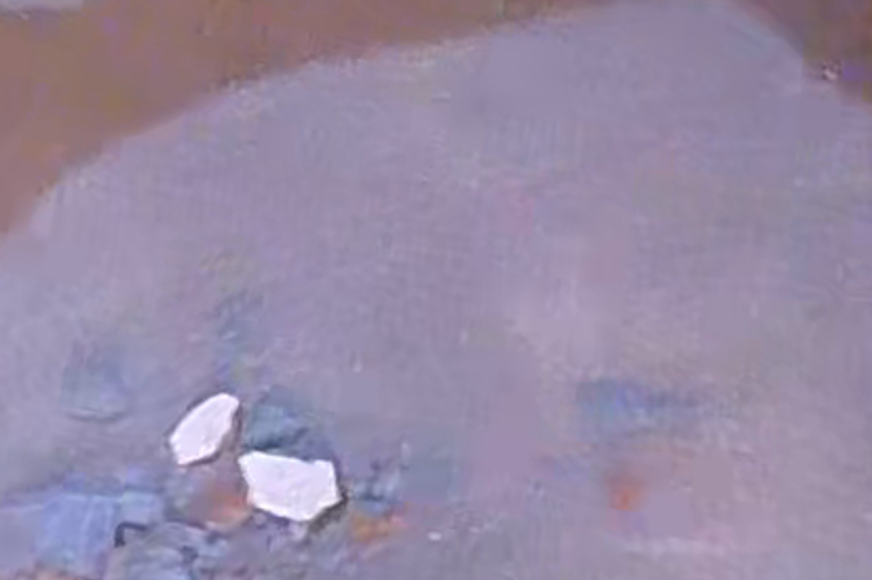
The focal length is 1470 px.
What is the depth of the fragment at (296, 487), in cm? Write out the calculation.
Endpoints: (242, 481), (343, 497)
True span: about 3.5 cm
Apparent span = sqrt((343 - 242)^2 + (497 - 481)^2) = 102 px
Depth = focal length * true span / apparent span = 1470 * 3.5 / 102 = 50.4 cm
